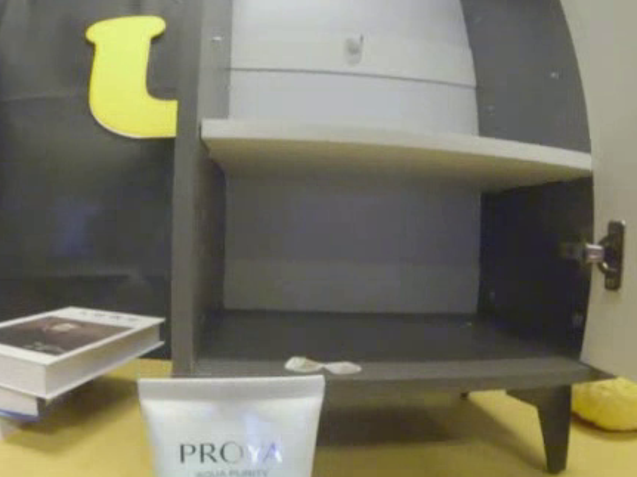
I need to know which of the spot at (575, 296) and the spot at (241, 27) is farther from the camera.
the spot at (241, 27)

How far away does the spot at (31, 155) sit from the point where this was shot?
21 cm

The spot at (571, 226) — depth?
12 cm

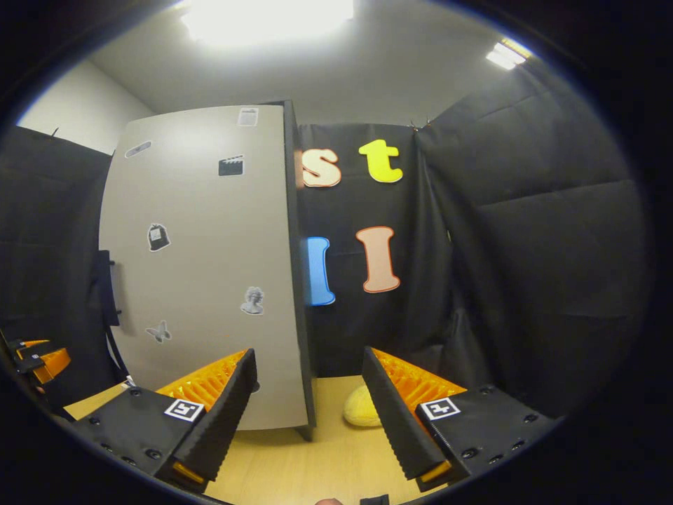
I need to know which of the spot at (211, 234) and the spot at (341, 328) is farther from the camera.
the spot at (341, 328)

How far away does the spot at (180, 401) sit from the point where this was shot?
5 cm

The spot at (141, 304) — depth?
27 cm

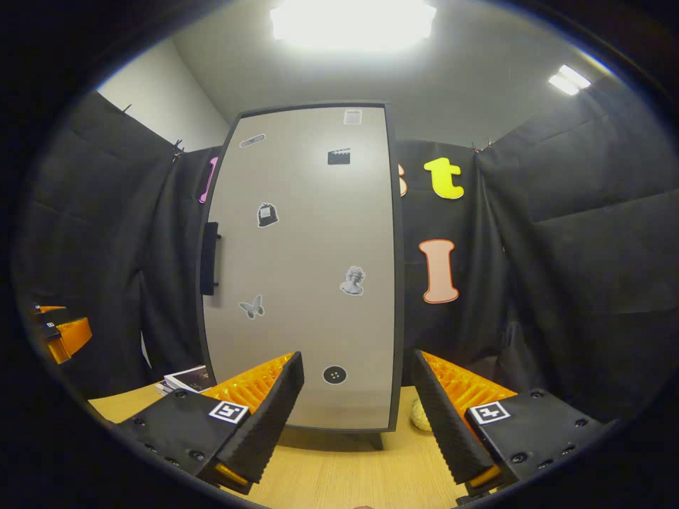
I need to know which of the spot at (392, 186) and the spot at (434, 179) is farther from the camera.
the spot at (434, 179)

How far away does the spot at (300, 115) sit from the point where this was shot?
44 cm

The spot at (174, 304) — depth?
89 cm

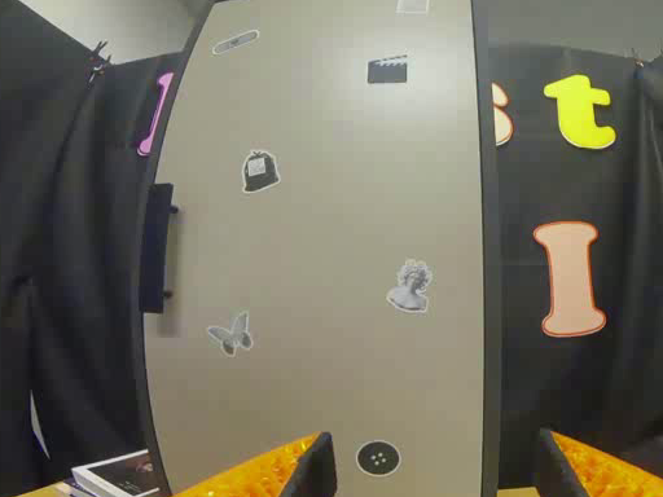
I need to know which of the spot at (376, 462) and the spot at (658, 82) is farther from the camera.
the spot at (658, 82)

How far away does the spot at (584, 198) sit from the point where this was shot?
91 cm

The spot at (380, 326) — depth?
37 cm

